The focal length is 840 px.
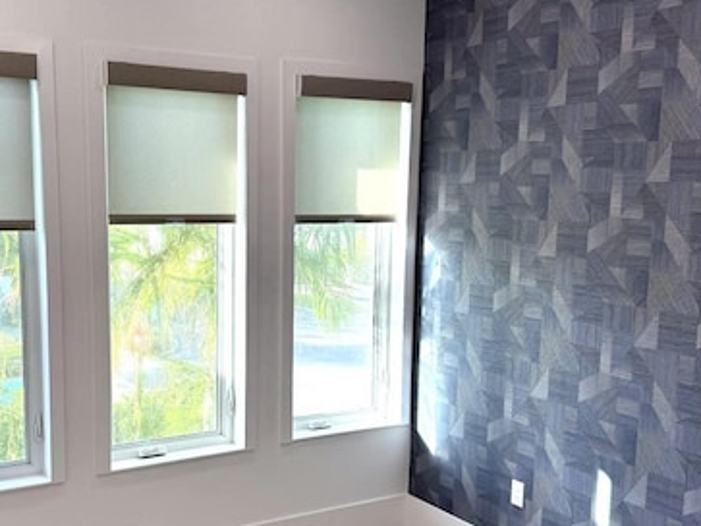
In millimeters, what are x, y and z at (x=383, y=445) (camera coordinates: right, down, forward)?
(158, 900, 4112)

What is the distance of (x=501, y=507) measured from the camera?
12.1 ft

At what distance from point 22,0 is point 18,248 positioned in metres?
0.91

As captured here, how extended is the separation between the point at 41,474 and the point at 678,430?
7.79 feet

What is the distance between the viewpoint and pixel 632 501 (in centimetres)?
315

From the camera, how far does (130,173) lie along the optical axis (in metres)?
3.29

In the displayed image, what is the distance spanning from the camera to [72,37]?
311cm

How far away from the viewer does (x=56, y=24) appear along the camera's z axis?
10.1ft

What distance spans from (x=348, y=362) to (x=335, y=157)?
38.9 inches

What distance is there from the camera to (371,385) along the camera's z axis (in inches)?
164

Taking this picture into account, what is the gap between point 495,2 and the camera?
12.1 feet

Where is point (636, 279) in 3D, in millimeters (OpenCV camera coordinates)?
(1016, 64, 3126)

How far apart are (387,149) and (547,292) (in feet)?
3.44

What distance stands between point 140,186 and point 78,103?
0.40 metres

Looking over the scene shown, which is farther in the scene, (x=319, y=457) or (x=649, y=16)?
(x=319, y=457)

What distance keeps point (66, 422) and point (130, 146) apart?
3.69ft

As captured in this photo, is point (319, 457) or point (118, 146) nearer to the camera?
point (118, 146)

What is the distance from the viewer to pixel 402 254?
405 centimetres

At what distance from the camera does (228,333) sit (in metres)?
3.66

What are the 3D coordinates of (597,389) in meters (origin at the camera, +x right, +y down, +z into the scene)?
(0.93, 0.48, 3.27)

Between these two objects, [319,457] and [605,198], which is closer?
[605,198]
